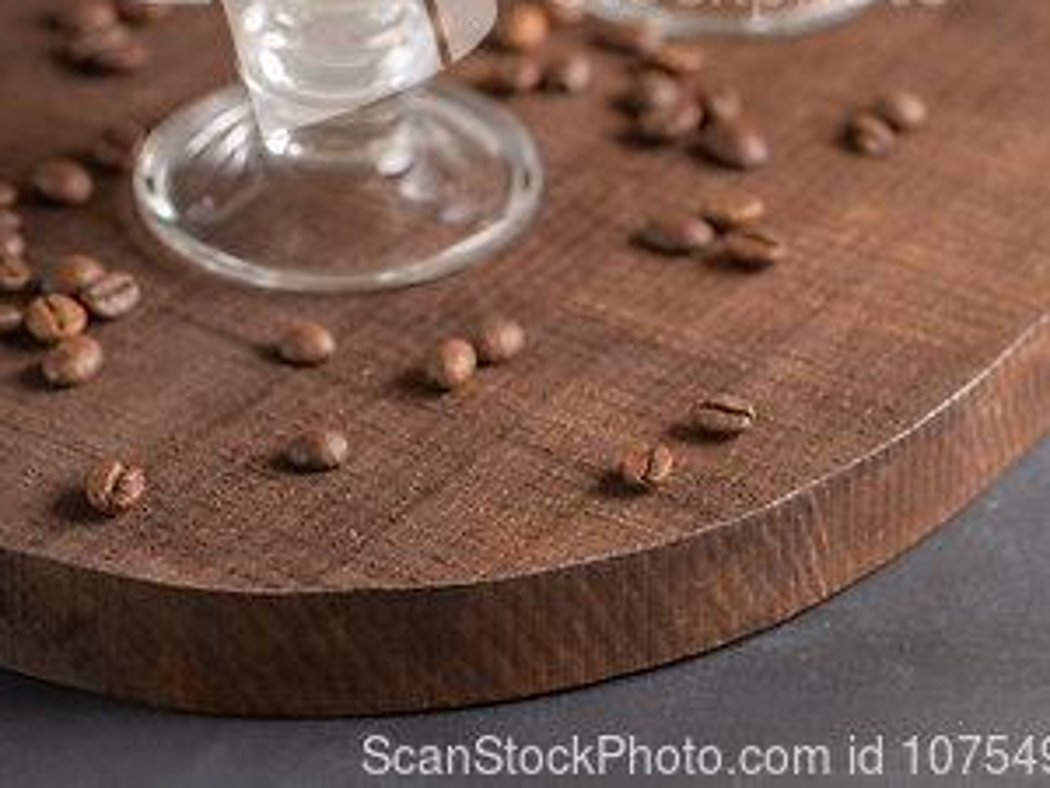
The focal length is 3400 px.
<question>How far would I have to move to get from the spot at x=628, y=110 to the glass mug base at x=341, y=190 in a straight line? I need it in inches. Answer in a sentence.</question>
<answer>The real-world distance between the spot at x=628, y=110 and the glass mug base at x=341, y=190 is approximately 2.2 inches.</answer>
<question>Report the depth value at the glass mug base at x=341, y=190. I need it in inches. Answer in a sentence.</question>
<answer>The glass mug base at x=341, y=190 is at a depth of 23.4 inches.</answer>
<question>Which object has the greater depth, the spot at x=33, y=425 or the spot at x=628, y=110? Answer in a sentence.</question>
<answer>Between the spot at x=33, y=425 and the spot at x=628, y=110, the object deeper in the scene is the spot at x=628, y=110.</answer>
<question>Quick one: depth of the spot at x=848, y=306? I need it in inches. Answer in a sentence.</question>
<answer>The spot at x=848, y=306 is at a depth of 22.0 inches.</answer>
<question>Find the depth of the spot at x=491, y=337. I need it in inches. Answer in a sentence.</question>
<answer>The depth of the spot at x=491, y=337 is 21.6 inches.</answer>
